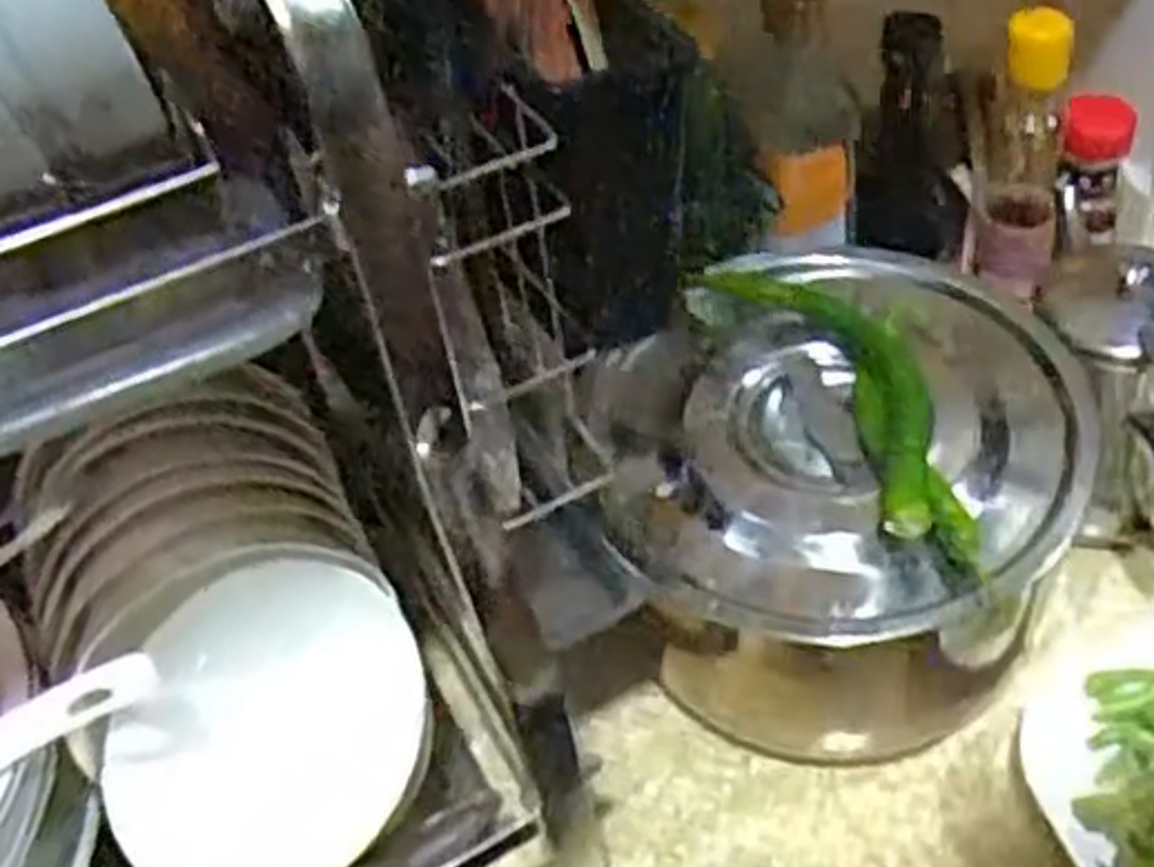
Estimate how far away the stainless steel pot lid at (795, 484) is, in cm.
59.7
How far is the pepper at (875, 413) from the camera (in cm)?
59.0
